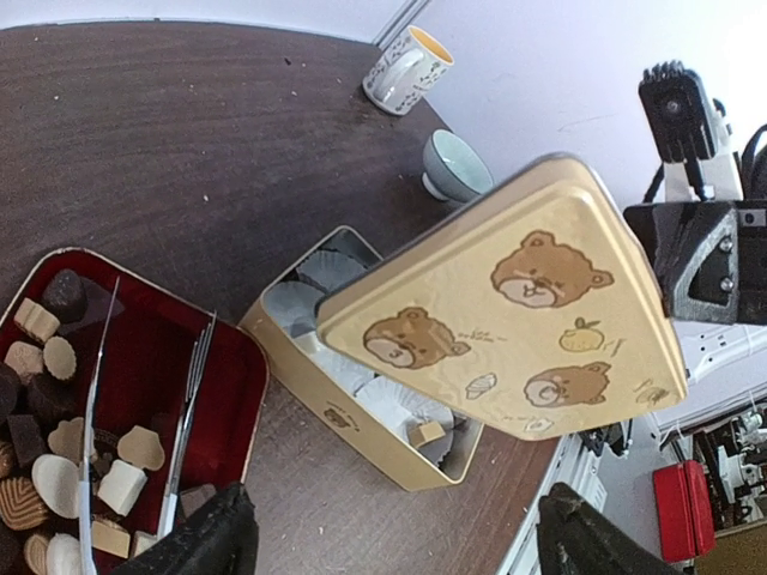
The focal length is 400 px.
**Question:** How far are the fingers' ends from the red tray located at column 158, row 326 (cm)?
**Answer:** 20.8

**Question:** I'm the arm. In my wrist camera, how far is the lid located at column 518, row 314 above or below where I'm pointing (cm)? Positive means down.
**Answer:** -3.2

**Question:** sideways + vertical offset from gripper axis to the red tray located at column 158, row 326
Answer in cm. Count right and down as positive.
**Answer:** (-15.4, 2.4)

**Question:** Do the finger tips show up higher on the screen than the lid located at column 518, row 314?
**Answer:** no

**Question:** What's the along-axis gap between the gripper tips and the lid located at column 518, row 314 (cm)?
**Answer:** 4.7

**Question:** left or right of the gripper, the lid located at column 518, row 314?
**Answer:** right

